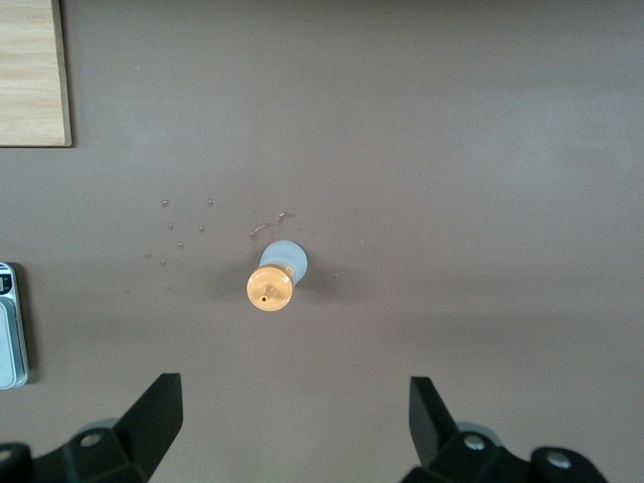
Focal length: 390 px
> Looking from the camera, how much further away is point column 268, row 174 than the spot located at column 274, row 278? Answer in meters. A rough figure will do.
0.14 meters
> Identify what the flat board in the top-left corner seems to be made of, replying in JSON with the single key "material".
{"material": "wood"}
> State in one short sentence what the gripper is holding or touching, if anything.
The gripper isn't holding or touching anything.
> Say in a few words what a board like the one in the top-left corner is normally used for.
Cutting or serving food
> Let me know the depth of point column 472, row 84. Answer in meters. A rough figure will do.
0.57 meters
> How far does point column 619, row 69 lie from the point of view of this shot? Answer in meters. A rough figure will do.
0.56 meters
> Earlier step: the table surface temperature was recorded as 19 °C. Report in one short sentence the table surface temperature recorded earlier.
The recorded table surface temperature was 19 °C.
